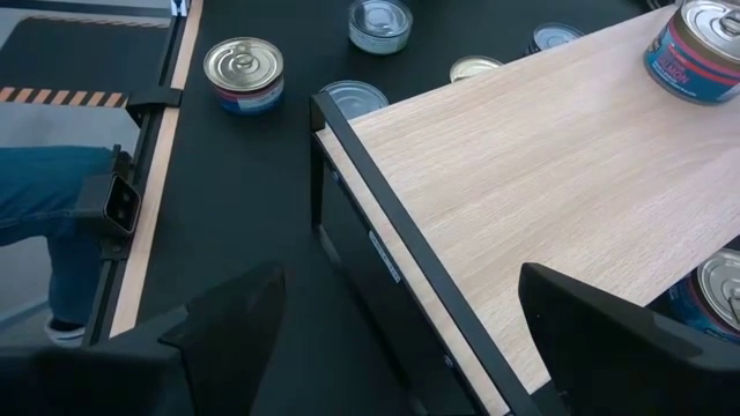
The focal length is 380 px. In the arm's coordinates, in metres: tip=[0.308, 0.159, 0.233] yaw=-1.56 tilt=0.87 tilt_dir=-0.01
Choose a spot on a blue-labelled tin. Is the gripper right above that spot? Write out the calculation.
Blue-labelled tin: pixel (705, 295)
Going straight down, the gripper lands at: (373, 371)
Gap right in the image ~ 0.307 m
Gap up in the image ~ 0.066 m
Image right, in the arm's axes = (cos(yaw), sin(yaw)) = (cos(-1.56), sin(-1.56)) = (0.011, -1.000)
Image up, in the arm's axes = (-sin(yaw), cos(yaw)) = (1.000, 0.011)
Move = gap right * image right + gap up * image up = 0.307 * (0.011, -1.000) + 0.066 * (1.000, 0.011) = (0.069, -0.306) m
Goal = tip + move = (0.308, 0.159) + (0.069, -0.306) = (0.377, -0.147) m
Length of the move = sqrt(0.069**2 + (-0.306)**2) = 0.314 m
Lined up (within 0.02 m)? 0.314 >= 0.02, so no
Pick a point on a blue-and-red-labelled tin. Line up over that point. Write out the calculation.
Blue-and-red-labelled tin: pixel (243, 62)
Going straight down, the gripper lands at: (373, 371)
Gap right in the image ~ -0.152 m
Gap up in the image ~ 0.314 m
Image right, in the arm's axes = (cos(yaw), sin(yaw)) = (cos(-1.56), sin(-1.56)) = (0.011, -1.000)
Image up, in the arm's axes = (-sin(yaw), cos(yaw)) = (1.000, 0.011)
Move = gap right * image right + gap up * image up = -0.152 * (0.011, -1.000) + 0.314 * (1.000, 0.011) = (0.312, 0.155) m
Goal = tip + move = (0.308, 0.159) + (0.312, 0.155) = (0.620, 0.314) m
Length of the move = sqrt(0.312**2 + 0.155**2) = 0.348 m
Already lined up (within 0.02 m)? 0.348 >= 0.02, so no
